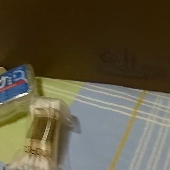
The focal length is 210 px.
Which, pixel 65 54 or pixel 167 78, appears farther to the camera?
pixel 65 54

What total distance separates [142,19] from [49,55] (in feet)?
0.37

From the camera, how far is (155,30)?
16.7 cm

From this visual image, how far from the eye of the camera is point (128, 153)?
0.605 ft

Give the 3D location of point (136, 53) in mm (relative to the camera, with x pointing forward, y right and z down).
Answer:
(194, 47, -30)

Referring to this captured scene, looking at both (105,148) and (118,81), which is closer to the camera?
(105,148)

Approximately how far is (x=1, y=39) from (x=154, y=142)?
201 mm

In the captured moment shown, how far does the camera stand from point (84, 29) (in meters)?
0.19

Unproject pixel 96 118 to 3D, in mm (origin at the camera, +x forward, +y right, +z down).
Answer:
(216, 11, 34)

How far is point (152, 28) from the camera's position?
0.17m

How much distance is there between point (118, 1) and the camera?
0.16 metres

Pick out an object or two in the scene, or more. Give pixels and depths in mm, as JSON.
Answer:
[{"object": "swab bag", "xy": [42, 143], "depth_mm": 181}]

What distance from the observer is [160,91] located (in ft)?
0.73

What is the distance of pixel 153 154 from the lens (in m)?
0.18

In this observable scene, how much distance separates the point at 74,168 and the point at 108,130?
1.96 inches

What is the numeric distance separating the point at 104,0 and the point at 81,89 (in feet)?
0.37

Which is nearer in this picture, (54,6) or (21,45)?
(54,6)

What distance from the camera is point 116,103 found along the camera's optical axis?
22.4 centimetres
